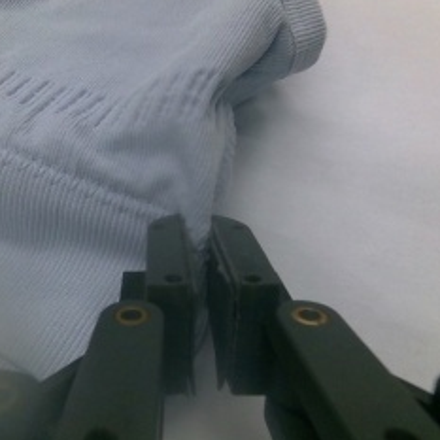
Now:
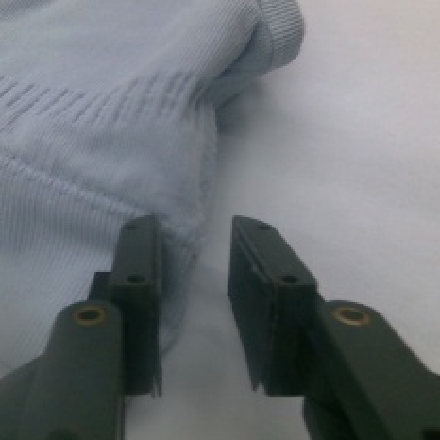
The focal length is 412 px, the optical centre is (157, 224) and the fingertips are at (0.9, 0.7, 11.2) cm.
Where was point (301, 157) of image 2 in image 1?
[315, 161]
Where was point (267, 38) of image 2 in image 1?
[289, 40]
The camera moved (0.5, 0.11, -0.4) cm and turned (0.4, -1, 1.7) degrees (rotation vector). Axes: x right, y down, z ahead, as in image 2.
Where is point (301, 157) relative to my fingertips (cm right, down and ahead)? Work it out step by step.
In image 1: (315, 161)
Lens distortion: small
Without the rotation = (315, 161) rotated by (-0.4, 1, -1.7) degrees = (321, 159)
Shift in x = 321 - 301 = 20 px
Pixels from centre = 321 - 157 = 164 px
Depth = (focal length * move right - pixels from centre * move ahead) / shift = (412 * 0.5 - 164 * (-0.4)) / 20 = (206 - (-65.6)) / 20 = 271.6 / 20 = 13.6 cm
Right of the camera = (x - centre x) * depth / focal length = (301 - 157) * 13.6 / 412 = 4.8 cm
Down from the camera = (y - centre y) * depth / focal length = (157 - 224) * 13.6 / 412 = -2.2 cm
Offset = (right, down, depth) - fingertips = (4.8, -2.2, 13.6) - (0.9, 0.7, 11.2) = (3.9, -2.9, 2.4) cm
Between the fingers? no
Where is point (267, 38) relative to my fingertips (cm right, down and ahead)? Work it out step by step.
In image 1: (289, 40)
Lens distortion: small
Without the rotation = (289, 40) rotated by (-0.4, 1, -1.7) degrees = (291, 38)
Shift in x = 291 - 267 = 24 px
Pixels from centre = 291 - 157 = 134 px
Depth = (focal length * move right - pixels from centre * move ahead) / shift = (412 * 0.5 - 134 * (-0.4)) / 24 = (206 - (-53.6)) / 24 = 259.6 / 24 = 10.8 cm
Right of the camera = (x - centre x) * depth / focal length = (267 - 157) * 10.8 / 412 = 2.9 cm
Down from the camera = (y - centre y) * depth / focal length = (38 - 224) * 10.8 / 412 = -4.9 cm
Offset = (right, down, depth) - fingertips = (2.9, -4.9, 10.8) - (0.9, 0.7, 11.2) = (2.0, -5.6, -0.4) cm
Between the fingers? no
